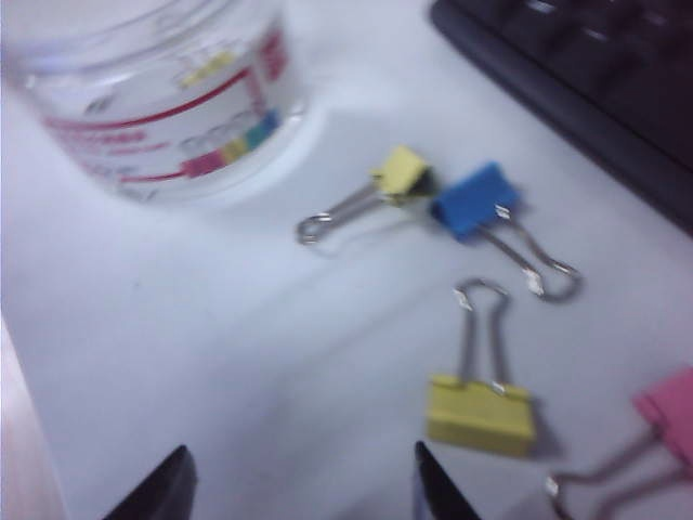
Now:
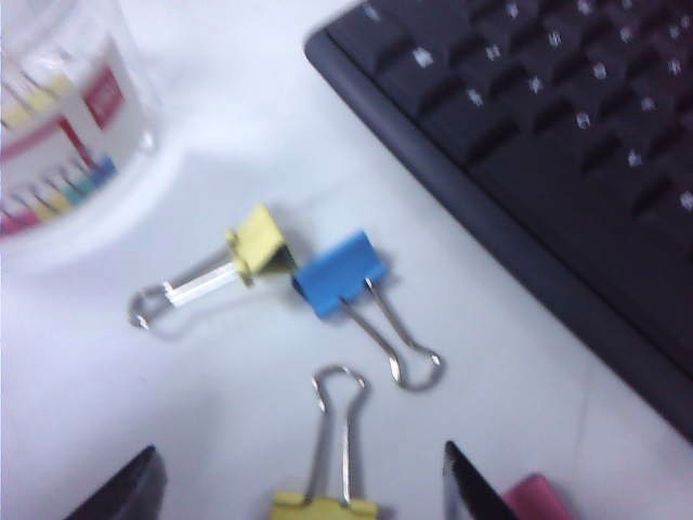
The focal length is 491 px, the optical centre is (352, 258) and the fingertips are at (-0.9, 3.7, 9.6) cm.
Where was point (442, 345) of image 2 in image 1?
[578, 263]
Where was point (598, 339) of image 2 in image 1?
out of view
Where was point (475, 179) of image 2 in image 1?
[600, 107]
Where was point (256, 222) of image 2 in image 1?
[398, 156]
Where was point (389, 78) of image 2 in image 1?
[510, 28]
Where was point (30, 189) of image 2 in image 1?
[221, 131]
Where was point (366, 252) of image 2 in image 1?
[497, 181]
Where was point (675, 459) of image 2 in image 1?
out of view
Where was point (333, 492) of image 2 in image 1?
[485, 381]
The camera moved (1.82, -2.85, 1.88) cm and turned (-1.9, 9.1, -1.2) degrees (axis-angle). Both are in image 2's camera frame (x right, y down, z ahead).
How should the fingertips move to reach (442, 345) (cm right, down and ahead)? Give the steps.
In image 1: (578, 263)
Lens distortion: small
Without the rotation = (578, 263) rotated by (1.9, -9.1, 1.2) degrees = (489, 251)
Shift in y = 251 - 345 = -94 px
Pixels from centre = 251 - 258 = -7 px
Depth = (focal length * move down - pixels from centre * move ahead) / shift = (491 * (-2.85) - (-7) * 1.88) / (-94) = (-1399.35 - (-13.16)) / (-94) = -1386.19 / (-94) = 14.7 cm
Right of the camera = (x - centre x) * depth / focal length = (442 - 352) * 14.7 / 491 = 2.7 cm
Down from the camera = (y - centre y) * depth / focal length = (345 - 258) * 14.7 / 491 = 2.6 cm
From the fingertips = (right, down, depth) - fingertips = (2.7, 2.6, 14.7) - (-0.9, 3.7, 9.6) = (3.6, -1.1, 5.1) cm
Between the fingers? no
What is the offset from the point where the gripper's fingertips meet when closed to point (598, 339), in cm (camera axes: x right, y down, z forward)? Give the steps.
In image 1: out of view, so can't triangulate
Depth ≈ 13.3 cm
Right of the camera = (x - centre x) * depth / focal length = (598 - 352) * 13.3 / 491 = 6.7 cm
Down from the camera = (y - centre y) * depth / focal length = (339 - 258) * 13.3 / 491 = 2.2 cm
From the fingertips = (right, down, depth) - fingertips = (6.7, 2.2, 13.3) - (-0.9, 3.7, 9.6) = (7.6, -1.5, 3.7) cm
Between the fingers? no
